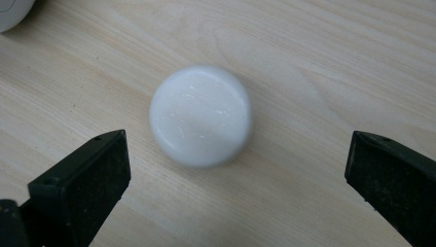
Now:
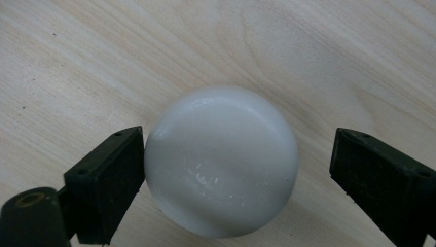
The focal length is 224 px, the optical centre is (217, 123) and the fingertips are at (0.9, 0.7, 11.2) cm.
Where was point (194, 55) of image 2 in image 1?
[186, 60]
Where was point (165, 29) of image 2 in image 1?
[165, 46]
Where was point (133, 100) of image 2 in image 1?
[145, 93]
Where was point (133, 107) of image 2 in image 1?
[144, 98]
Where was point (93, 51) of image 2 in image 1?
[120, 65]
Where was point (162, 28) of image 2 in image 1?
[163, 45]
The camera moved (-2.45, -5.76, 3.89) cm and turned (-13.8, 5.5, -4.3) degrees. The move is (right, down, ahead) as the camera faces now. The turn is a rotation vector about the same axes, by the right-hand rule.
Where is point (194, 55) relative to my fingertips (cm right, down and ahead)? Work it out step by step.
Match in image 1: (186, 60)
Lens distortion: small
Corrected for the turn = (186, 60) rotated by (13.8, -5.5, 4.3) degrees = (167, -9)
Disparity in y = -9 − 55 = -64 px
Pixels from centre = -9 − 123 = -132 px
Depth = (focal length × move down − pixels from centre × move ahead) / disparity = (224 × (-5.76) − (-132) × 3.89) / (-64) = (-1290.24 − (-513.48)) / (-64) = -776.76 / (-64) = 12.1 cm
Right of the camera = (x − centre x) × depth / focal length = (194 − 217) × 12.1 / 224 = -1.2 cm
Down from the camera = (y − centre y) × depth / focal length = (55 − 123) × 12.1 / 224 = -3.7 cm
From the fingertips = (right, down, depth) − fingertips = (-1.2, -3.7, 12.1) − (0.9, 0.7, 11.2) = (-2.1, -4.4, 0.9) cm
Between the fingers? no
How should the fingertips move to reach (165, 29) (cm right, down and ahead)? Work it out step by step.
Match in image 1: (165, 46)
Lens distortion: small
Corrected for the turn = (165, 46) rotated by (13.8, -5.5, 4.3) degrees = (142, -30)
Disparity in y = -30 − 29 = -59 px
Pixels from centre = -30 − 123 = -153 px
Depth = (focal length × move down − pixels from centre × move ahead) / disparity = (224 × (-5.76) − (-153) × 3.89) / (-59) = (-1290.24 − (-595.17)) / (-59) = -695.07 / (-59) = 11.8 cm
Right of the camera = (x − centre x) × depth / focal length = (165 − 217) × 11.8 / 224 = -2.7 cm
Down from the camera = (y − centre y) × depth / focal length = (29 − 123) × 11.8 / 224 = -5.0 cm
From the fingertips = (right, down, depth) − fingertips = (-2.7, -5.0, 11.8) − (0.9, 0.7, 11.2) = (-3.6, -5.7, 0.6) cm
Between the fingers? no
